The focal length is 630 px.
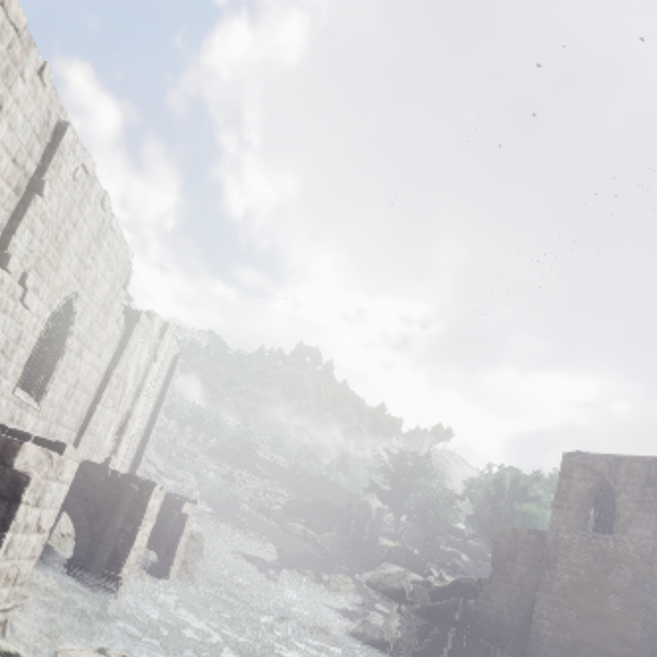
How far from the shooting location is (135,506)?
20472 mm

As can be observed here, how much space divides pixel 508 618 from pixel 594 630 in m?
6.54

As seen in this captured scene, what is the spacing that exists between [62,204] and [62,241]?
59.7 inches

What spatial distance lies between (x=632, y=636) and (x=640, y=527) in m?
5.00

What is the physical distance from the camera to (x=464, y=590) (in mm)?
42798

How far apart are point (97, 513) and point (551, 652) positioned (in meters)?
24.8

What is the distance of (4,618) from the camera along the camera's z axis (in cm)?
1192

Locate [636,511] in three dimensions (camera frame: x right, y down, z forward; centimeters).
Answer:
(1539, 920, 3220)

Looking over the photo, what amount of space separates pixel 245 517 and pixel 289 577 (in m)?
40.5

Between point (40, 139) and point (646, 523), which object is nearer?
point (40, 139)

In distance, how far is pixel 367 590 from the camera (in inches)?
1766

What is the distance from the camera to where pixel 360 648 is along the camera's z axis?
3098 centimetres

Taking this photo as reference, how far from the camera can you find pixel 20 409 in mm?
16596

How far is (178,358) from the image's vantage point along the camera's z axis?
106 ft

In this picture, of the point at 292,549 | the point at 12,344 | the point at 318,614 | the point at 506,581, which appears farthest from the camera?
the point at 292,549

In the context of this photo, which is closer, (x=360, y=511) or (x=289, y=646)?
(x=289, y=646)

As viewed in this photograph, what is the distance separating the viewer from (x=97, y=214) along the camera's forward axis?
1747 cm

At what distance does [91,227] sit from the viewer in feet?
57.1

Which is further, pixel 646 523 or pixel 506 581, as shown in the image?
pixel 506 581

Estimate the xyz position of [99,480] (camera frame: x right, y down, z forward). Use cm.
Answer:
(-758, 499, 2065)

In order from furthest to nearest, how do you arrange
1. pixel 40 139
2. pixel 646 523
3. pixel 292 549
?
pixel 292 549
pixel 646 523
pixel 40 139

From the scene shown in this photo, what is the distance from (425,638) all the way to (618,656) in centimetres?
1041

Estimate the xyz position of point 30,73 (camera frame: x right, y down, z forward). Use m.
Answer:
(-5.85, -4.98, 12.16)
